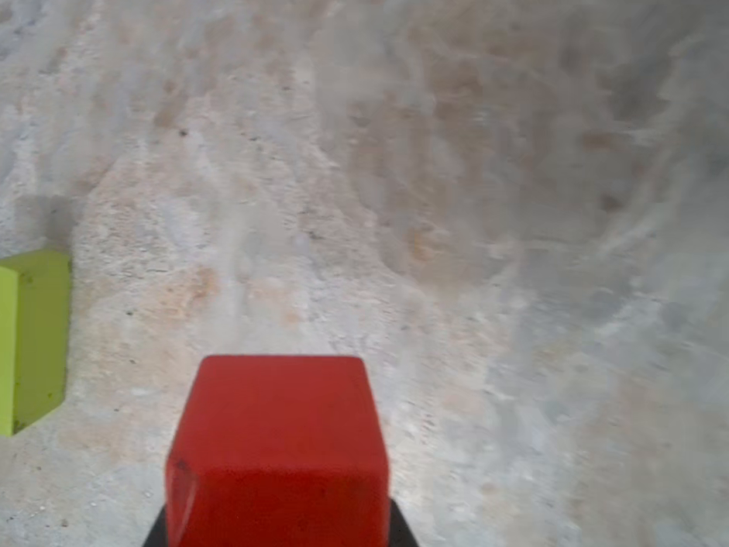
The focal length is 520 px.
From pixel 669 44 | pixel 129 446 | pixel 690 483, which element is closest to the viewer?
pixel 669 44

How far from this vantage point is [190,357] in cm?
19.4

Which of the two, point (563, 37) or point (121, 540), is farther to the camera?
point (121, 540)

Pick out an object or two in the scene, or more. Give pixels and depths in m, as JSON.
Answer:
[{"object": "red rectangular wooden block", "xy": [282, 497], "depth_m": 0.070}]

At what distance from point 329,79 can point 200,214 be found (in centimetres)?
6.4

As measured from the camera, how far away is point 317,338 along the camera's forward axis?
0.186 meters

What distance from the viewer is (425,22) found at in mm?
161

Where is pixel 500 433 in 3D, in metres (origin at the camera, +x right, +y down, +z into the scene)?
(0.042, 0.048, 0.183)

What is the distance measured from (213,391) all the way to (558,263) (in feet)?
0.395

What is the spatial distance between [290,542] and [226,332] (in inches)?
5.00

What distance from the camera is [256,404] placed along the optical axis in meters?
0.083

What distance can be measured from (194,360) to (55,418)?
0.073 m

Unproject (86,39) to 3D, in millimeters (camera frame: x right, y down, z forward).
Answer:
(-105, -82, 176)

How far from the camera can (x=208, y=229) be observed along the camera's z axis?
0.183 m

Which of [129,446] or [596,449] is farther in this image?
[129,446]

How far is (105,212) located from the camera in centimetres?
18.8

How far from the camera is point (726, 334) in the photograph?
6.62 inches

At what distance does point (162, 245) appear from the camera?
187mm
